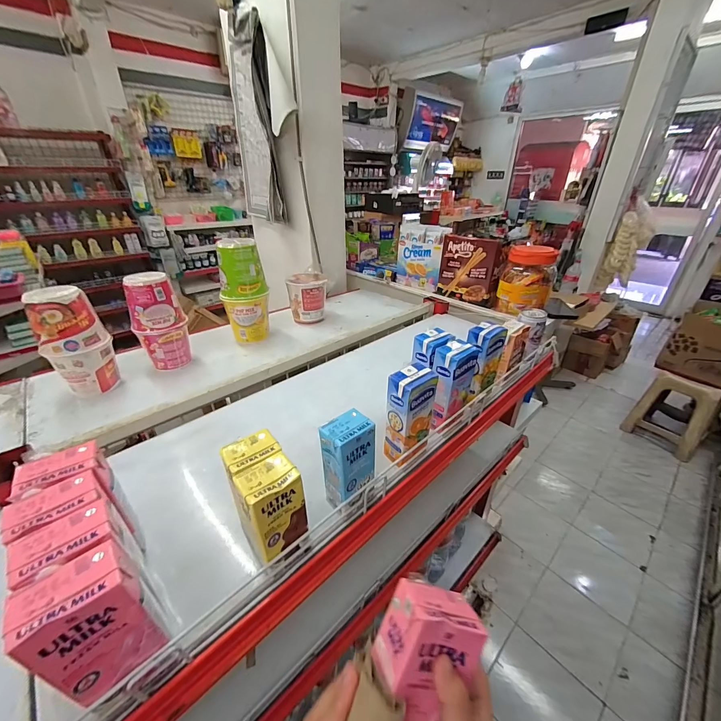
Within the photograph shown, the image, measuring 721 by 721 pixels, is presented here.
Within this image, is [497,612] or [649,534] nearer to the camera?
[497,612]

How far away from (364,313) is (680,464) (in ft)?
7.98

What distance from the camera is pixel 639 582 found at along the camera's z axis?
1.32 m

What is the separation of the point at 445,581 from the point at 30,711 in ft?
2.96

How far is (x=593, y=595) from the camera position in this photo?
53.82 inches

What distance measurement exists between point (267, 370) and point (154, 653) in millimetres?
414

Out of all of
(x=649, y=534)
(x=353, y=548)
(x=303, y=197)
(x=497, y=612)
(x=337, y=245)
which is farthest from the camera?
(x=649, y=534)

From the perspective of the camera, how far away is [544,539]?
4.987ft

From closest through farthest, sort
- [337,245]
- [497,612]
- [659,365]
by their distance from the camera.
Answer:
[337,245]
[497,612]
[659,365]

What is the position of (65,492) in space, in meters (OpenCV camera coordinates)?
(-0.233, 0.104, 0.253)

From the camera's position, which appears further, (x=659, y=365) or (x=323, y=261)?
(x=659, y=365)

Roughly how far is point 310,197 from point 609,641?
1873 mm

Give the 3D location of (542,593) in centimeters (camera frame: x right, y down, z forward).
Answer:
(76.0, 97.5, 133.1)

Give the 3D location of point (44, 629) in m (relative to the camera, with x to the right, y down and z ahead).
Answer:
(-0.180, 0.153, 0.183)

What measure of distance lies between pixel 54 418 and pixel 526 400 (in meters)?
1.28

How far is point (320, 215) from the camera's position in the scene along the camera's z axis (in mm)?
1017

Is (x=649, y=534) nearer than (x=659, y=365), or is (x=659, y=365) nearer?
(x=649, y=534)

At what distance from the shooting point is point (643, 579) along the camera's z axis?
133.5 centimetres

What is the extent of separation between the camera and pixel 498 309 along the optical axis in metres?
0.92

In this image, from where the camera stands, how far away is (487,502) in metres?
1.11

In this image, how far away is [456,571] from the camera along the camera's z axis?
931 millimetres

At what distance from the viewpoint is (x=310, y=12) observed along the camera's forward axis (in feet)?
2.64

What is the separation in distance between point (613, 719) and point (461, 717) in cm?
143.9
